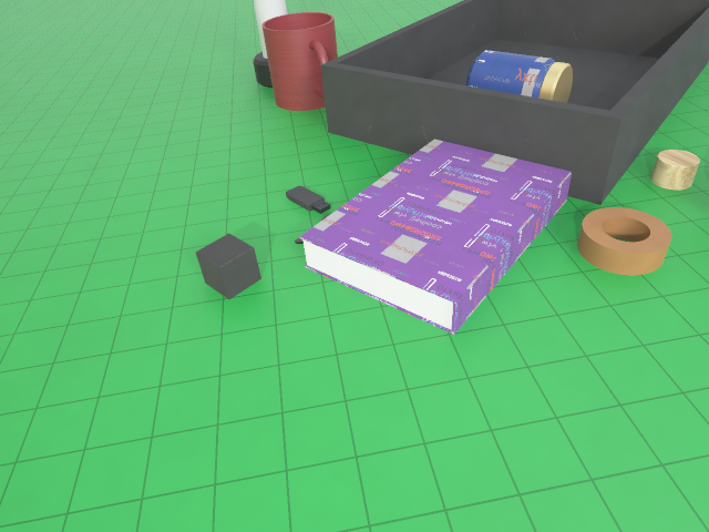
How far is the cube at (228, 265) from where the picture was taken in meters? Answer in a sentence.
=> The depth is 0.369 metres.
For this photo, is the USB stick at (307, 200) or the book at (438, 229) closer to the camera? Tell me briefly.
=> The book.
What's the z-distance of the spot at (700, 203) from the camera in meters? Answer in a sentence.
=> It's about 0.432 metres away.
depth from camera for the spot at (599, 226)
I need it in meters. Tell me briefly.
=> Looks like 0.385 metres.
How far into the scene is the cylinder at (675, 170), counting from the camera in meters? Tell me briefly.
=> Approximately 0.440 metres.
From where the camera stands, is the spot at (491, 58) or the spot at (356, 214) closer? Tell me briefly.
=> Closer: the spot at (356, 214)
Nearer to camera: the spot at (574, 59), or the spot at (301, 192)? Answer in a sentence.
=> The spot at (301, 192) is closer.
Not the pixel distance, the real one: how far is the cylinder at (675, 170) from the USB stick at (307, 200) in meters? Tell me briefly.
=> Around 0.311 metres.
